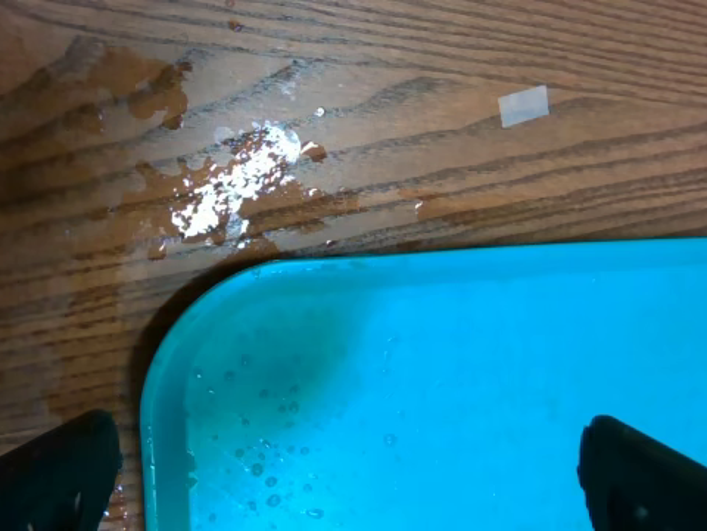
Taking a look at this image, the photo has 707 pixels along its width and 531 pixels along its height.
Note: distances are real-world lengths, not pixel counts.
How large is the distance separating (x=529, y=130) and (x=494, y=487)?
0.165 meters

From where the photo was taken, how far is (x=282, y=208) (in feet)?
0.555

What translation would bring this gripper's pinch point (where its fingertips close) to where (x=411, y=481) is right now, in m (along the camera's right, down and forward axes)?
(0.027, 0.060, 0.113)

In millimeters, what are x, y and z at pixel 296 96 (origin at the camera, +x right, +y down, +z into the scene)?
(-20, -58, 165)

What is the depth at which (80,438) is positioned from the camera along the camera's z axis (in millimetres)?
82

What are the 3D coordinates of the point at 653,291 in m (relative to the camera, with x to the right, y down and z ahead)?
(0.157, 0.013, 0.250)

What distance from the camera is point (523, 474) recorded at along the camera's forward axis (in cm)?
23.3

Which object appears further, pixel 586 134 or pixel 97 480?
pixel 586 134

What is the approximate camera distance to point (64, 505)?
0.259 ft

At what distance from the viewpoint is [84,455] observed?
8.3 centimetres

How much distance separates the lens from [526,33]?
0.196m

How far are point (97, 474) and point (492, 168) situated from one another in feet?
0.570

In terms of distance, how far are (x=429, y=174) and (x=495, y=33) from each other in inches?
2.46

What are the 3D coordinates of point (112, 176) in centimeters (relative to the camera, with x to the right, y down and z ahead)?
(-7.5, -2.8, 14.7)

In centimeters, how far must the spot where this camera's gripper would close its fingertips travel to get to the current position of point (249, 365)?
8.4

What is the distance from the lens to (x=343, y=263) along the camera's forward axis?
0.170 m

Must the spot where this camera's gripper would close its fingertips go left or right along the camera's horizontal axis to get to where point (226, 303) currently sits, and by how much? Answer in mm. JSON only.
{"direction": "left", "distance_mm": 41}

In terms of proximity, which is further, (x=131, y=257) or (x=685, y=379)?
(x=685, y=379)

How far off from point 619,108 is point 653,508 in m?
0.201

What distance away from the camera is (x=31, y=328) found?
145 mm

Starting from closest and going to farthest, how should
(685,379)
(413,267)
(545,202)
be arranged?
(413,267) → (545,202) → (685,379)

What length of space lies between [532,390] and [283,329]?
12.7 cm

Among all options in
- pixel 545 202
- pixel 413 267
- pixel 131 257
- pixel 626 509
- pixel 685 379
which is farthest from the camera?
pixel 685 379

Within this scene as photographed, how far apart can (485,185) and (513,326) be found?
0.065 m

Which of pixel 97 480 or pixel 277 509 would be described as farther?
pixel 277 509

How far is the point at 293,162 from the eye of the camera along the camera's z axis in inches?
6.62

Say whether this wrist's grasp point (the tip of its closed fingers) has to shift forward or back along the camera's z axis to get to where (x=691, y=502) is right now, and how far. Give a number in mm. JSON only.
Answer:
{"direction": "back", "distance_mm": 29}
